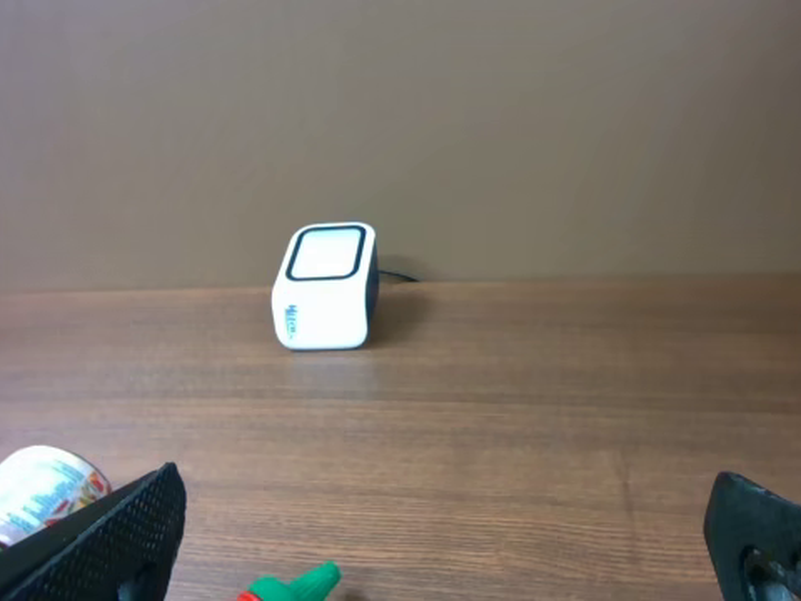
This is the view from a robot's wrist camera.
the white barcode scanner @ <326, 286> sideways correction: Left 11.3 cm
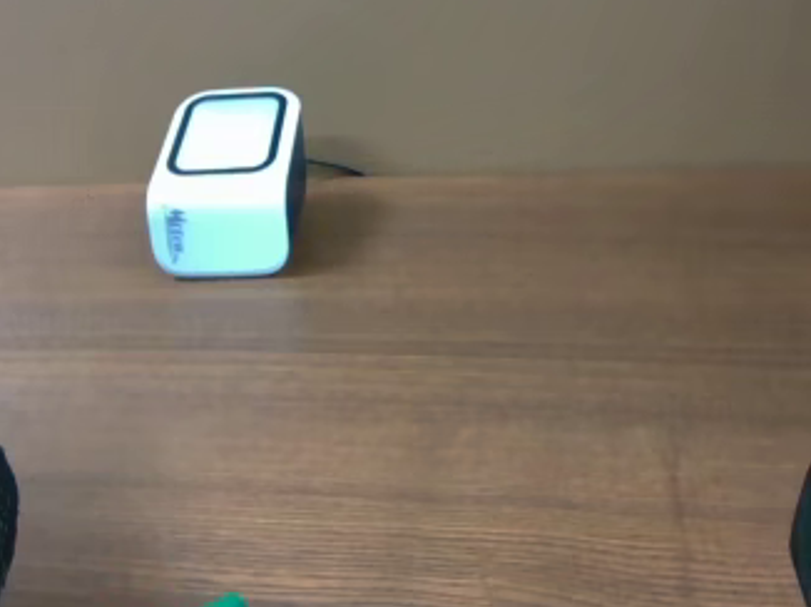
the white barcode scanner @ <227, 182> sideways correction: Left 11.3 cm
